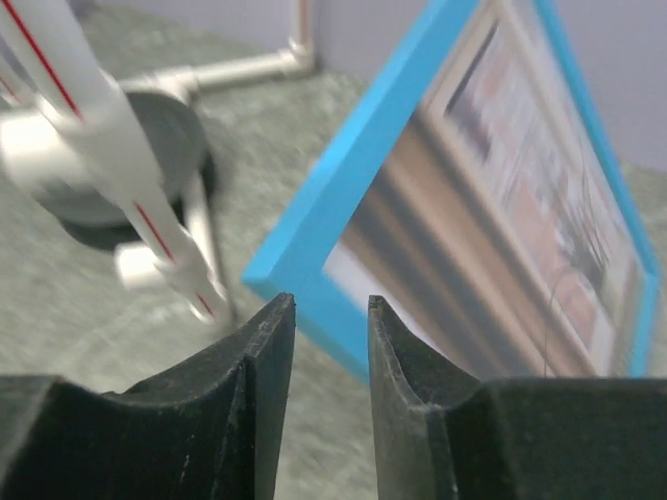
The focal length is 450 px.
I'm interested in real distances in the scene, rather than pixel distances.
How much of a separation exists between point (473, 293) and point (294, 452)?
0.297 meters

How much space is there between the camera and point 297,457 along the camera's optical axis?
17.09 inches

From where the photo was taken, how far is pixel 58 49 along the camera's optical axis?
17.1 cm

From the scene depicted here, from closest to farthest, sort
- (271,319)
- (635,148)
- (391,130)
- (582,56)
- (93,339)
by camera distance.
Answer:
(271,319), (391,130), (93,339), (582,56), (635,148)

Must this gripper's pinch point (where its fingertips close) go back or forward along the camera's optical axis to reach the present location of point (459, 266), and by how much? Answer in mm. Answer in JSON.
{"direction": "forward", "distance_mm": 62}

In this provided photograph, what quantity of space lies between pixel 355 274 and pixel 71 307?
1.485ft

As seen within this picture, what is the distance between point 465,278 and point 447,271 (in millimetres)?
15

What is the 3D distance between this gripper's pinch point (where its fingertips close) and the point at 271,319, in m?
0.035

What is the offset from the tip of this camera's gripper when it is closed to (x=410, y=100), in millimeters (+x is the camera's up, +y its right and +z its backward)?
(82, 34, -41)

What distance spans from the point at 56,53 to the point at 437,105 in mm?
154

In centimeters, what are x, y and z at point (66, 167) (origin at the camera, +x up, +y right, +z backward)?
(3.9, -12.5, -21.3)

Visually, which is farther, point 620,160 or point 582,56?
point 620,160

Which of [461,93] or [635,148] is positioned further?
[635,148]

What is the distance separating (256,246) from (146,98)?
23.1 cm

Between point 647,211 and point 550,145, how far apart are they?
406 millimetres

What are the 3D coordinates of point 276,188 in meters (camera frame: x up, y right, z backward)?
(0.080, -0.073, -0.584)

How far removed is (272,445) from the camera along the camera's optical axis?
0.109 m

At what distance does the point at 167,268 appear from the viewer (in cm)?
32.8

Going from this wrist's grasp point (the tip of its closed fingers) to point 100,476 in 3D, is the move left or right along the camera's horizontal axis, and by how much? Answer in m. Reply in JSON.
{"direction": "left", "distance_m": 0.020}

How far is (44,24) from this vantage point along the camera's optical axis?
0.528 feet

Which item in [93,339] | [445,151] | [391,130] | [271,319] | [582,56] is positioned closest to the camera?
[271,319]

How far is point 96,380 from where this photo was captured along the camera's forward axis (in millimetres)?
465

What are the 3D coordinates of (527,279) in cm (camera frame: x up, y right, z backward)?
(-1.7, 11.3, -26.0)

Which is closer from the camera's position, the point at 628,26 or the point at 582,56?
the point at 628,26

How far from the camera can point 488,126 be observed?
232 mm

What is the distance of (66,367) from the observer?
0.470m

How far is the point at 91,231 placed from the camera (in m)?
0.531
